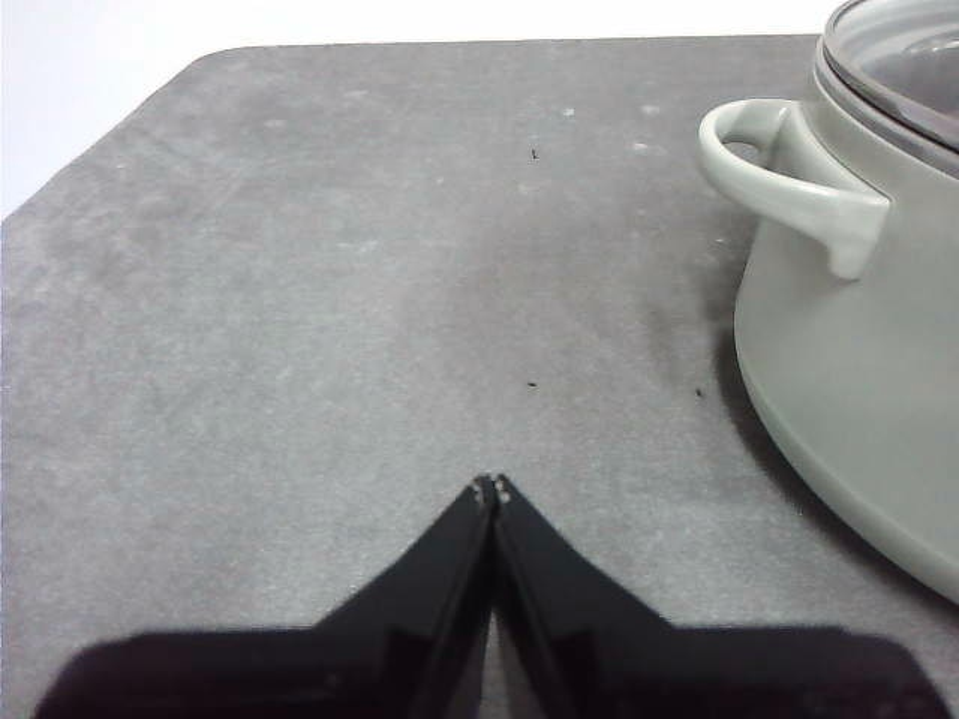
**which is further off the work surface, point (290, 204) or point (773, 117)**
Point (773, 117).

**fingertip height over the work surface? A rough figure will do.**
Approx. 10cm.

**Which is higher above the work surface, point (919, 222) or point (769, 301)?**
Point (919, 222).

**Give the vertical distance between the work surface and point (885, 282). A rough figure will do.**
Approx. 10cm.

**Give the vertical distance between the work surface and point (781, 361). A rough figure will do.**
Approx. 5cm.

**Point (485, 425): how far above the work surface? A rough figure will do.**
Approx. 0cm.

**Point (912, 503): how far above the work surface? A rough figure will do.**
Approx. 4cm.

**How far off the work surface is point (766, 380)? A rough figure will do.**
Approx. 4cm.

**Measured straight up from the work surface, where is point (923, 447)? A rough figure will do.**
Approx. 6cm.

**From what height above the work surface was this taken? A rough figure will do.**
Approx. 21cm.

